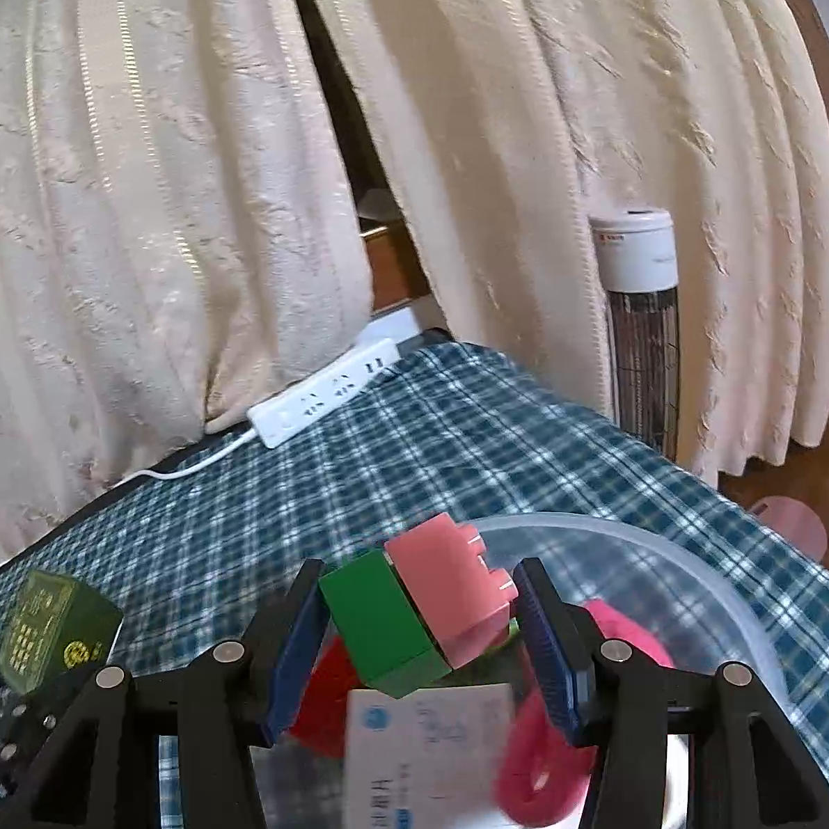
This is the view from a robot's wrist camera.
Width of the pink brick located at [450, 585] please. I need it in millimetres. 20 mm
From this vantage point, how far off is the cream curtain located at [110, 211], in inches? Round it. 12 in
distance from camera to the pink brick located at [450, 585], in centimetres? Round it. 10 cm
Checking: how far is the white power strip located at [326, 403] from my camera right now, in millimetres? 471 mm
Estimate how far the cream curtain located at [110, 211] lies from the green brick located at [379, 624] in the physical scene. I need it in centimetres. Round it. 49 cm
